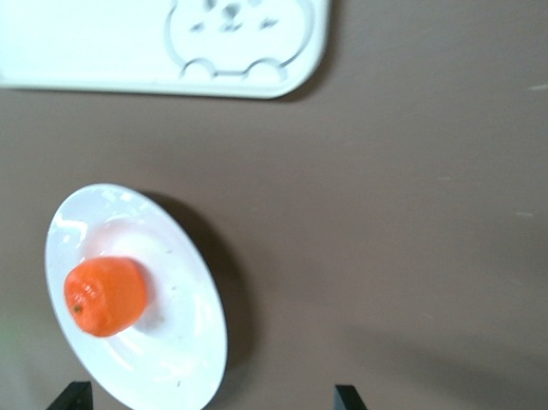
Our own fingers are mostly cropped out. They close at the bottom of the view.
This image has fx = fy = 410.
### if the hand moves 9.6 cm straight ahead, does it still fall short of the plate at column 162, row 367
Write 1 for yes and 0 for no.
1

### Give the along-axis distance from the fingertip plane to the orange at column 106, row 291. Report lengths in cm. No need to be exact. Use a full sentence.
Ignoring sideways offset, the orange at column 106, row 291 is ahead of the fingertips along the gripper's axis by 19 cm.

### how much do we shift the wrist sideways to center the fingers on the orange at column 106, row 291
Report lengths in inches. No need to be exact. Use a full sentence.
The horizontal offset in the image from the tool tip to the orange at column 106, row 291 is 4 in to the left.

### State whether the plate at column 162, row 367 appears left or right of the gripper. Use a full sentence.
The plate at column 162, row 367 is positioned to the gripper's left.

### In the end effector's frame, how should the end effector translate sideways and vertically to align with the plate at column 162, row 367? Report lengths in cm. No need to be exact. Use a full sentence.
The sideways and vertical offset from the gripper's axis to the plate at column 162, row 367 is 7 cm to the left and 8 cm down.

